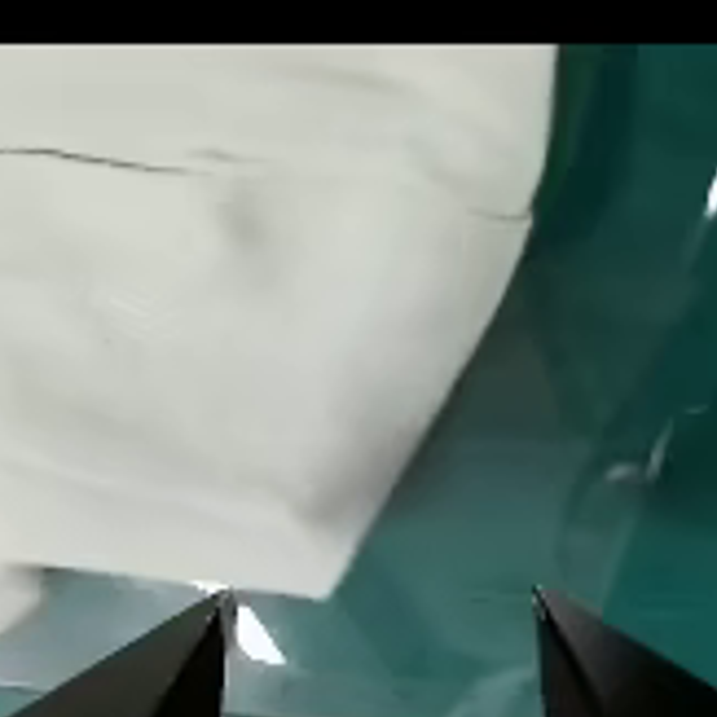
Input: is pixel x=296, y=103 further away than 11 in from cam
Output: nope
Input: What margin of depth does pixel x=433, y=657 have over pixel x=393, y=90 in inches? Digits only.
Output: 3.5
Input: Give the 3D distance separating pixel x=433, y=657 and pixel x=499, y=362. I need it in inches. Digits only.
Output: 3.6
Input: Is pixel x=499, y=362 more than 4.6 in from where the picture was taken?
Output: yep
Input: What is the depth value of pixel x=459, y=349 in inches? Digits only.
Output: 6.4
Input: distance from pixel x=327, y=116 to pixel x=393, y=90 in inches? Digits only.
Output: 0.4
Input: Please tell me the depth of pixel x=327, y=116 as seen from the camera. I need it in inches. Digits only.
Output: 5.7
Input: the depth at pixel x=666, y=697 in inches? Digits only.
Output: 4.9
